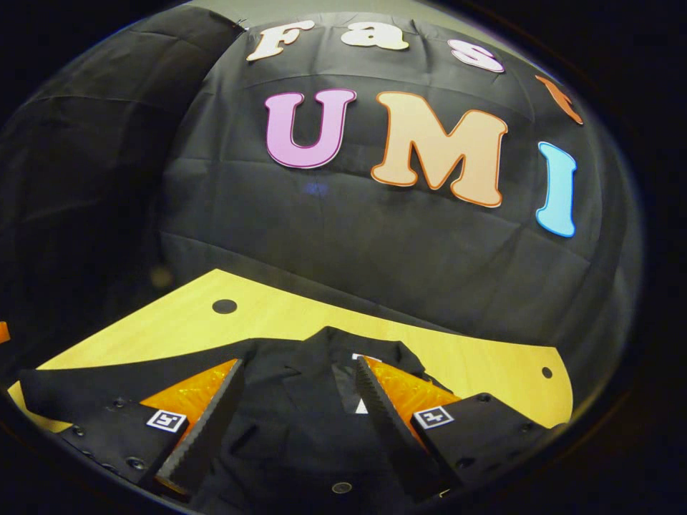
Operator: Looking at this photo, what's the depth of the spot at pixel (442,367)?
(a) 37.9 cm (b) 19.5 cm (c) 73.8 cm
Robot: (a) 37.9 cm
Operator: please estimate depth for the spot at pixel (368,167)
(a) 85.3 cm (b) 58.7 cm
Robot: (b) 58.7 cm
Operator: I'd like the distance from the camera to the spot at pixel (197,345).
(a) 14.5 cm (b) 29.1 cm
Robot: (b) 29.1 cm
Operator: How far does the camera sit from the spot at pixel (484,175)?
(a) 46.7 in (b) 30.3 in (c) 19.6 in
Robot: (c) 19.6 in
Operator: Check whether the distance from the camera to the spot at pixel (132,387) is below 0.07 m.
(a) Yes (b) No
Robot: (b) No
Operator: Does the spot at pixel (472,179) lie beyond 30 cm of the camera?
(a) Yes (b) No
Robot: (a) Yes
